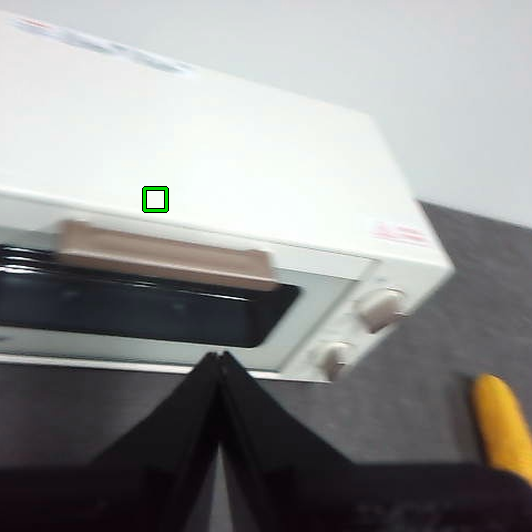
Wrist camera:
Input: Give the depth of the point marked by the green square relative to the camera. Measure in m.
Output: 0.32m
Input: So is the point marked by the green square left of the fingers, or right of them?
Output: left
